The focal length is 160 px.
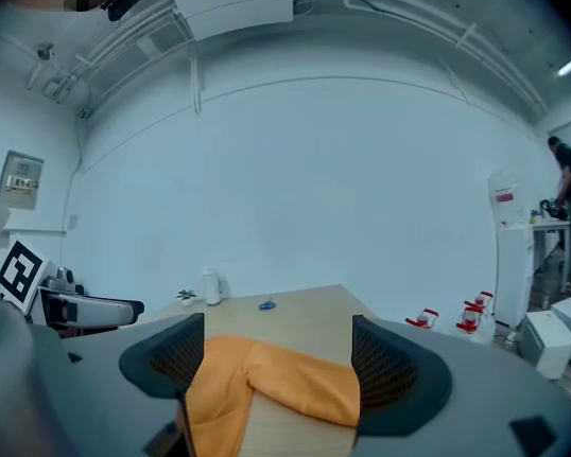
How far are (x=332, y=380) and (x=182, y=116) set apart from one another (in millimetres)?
1578

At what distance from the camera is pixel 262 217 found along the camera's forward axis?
85.7 centimetres

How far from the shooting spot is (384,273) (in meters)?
0.818

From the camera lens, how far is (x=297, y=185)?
869 millimetres

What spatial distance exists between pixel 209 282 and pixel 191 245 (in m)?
0.286

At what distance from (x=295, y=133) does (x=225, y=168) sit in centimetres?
46.5

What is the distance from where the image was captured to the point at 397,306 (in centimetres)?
79.5

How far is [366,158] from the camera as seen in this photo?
0.877 m

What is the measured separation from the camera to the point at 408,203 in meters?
0.852

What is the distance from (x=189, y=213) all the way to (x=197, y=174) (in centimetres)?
25.0

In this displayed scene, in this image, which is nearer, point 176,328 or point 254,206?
point 176,328

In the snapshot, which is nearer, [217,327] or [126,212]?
[217,327]

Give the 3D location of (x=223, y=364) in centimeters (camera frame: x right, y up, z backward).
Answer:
(-13.6, -30.8, -27.7)

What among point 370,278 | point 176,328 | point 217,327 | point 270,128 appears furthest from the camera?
point 270,128

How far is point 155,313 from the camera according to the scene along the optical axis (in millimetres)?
593

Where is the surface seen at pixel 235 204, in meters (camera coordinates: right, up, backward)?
(-0.279, 0.139, -0.867)

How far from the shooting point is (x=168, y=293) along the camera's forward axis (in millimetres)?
824

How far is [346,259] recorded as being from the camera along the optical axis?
829 mm

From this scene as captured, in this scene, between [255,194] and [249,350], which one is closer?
[249,350]

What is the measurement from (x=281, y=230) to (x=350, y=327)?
1.852 ft

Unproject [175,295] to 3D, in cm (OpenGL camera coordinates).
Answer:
(-68.4, -41.4, -82.2)

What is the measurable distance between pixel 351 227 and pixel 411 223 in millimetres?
394

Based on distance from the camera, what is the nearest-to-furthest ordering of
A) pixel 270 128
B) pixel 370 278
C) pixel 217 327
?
1. pixel 217 327
2. pixel 370 278
3. pixel 270 128
